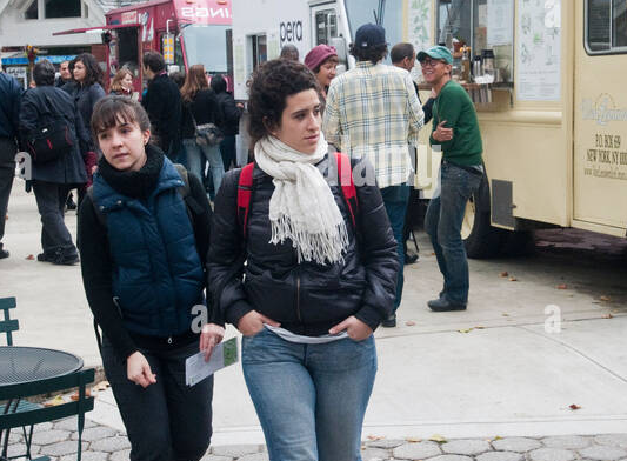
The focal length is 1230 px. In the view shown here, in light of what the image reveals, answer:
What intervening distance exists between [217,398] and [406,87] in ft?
8.35

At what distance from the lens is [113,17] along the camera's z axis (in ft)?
87.7

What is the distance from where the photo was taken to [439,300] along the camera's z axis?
8.87 m

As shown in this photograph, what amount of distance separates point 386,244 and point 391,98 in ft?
13.4

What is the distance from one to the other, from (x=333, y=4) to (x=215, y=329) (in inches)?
398

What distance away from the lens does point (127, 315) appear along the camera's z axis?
424 centimetres

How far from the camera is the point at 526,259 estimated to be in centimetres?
1115

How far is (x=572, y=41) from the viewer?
9228mm

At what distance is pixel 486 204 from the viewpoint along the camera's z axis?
1089cm

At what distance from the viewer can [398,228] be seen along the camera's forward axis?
8738mm

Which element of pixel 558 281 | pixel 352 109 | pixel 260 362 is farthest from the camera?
pixel 558 281

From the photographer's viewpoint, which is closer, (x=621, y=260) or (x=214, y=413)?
(x=214, y=413)

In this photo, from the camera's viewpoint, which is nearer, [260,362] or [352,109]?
[260,362]

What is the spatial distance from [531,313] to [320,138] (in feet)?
16.1

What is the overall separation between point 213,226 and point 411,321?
4.60 metres

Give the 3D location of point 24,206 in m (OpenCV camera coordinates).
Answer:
(-4.01, -0.34, 17.26)

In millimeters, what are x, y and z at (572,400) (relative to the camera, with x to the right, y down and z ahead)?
(1383, 907, 6485)

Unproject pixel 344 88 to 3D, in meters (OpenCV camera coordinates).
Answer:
(0.20, -0.93, 8.06)

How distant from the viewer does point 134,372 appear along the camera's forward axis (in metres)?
4.07

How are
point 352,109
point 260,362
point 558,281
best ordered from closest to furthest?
point 260,362 < point 352,109 < point 558,281

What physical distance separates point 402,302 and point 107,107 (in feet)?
17.3

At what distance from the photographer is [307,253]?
3.84 metres
